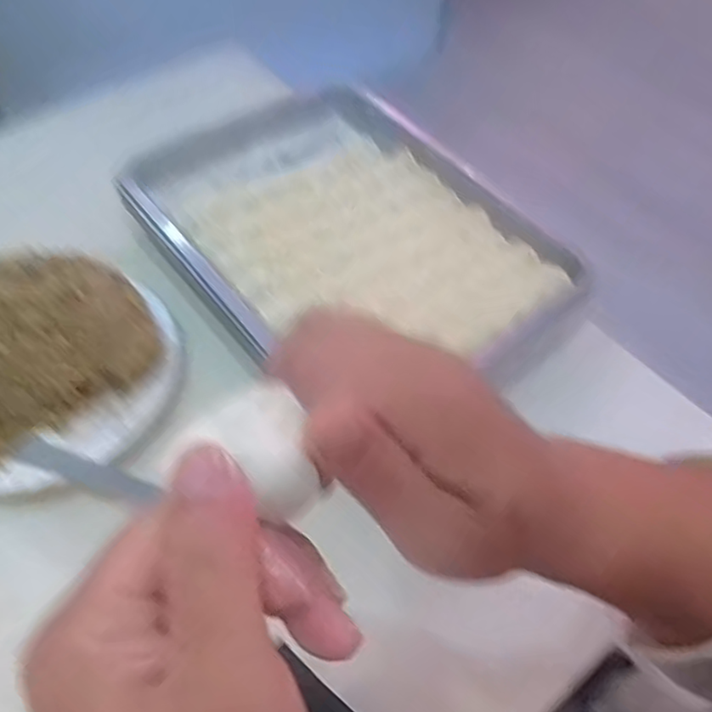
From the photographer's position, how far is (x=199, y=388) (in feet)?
1.833

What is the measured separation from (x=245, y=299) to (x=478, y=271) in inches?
8.00

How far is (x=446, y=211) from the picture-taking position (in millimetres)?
631

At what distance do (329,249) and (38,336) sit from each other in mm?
254

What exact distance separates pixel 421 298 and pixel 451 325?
0.039 metres

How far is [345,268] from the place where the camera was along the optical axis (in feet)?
1.951

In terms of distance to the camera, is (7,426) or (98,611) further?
(7,426)

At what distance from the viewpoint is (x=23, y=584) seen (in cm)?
46.2

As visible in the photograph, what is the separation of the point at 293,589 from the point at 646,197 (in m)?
1.967

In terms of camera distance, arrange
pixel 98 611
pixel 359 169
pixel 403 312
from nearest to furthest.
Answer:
pixel 98 611
pixel 403 312
pixel 359 169

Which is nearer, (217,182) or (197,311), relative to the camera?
(197,311)

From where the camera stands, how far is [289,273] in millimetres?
585

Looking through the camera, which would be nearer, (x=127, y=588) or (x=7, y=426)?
(x=127, y=588)

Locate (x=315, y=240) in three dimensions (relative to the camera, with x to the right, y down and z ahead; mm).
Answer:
(-37, -107, 612)

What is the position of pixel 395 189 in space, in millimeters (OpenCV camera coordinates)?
(39, -164, 650)

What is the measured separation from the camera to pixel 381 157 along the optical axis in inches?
26.44

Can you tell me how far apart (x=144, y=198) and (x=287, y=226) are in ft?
0.438

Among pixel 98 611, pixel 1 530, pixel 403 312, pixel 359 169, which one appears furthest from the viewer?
pixel 359 169

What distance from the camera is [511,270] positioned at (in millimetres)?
573

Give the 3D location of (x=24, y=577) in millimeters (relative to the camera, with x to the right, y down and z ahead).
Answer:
(-233, 156, 465)

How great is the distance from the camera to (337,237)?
2.018 ft

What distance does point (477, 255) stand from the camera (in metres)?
0.589

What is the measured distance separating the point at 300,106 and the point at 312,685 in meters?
0.588
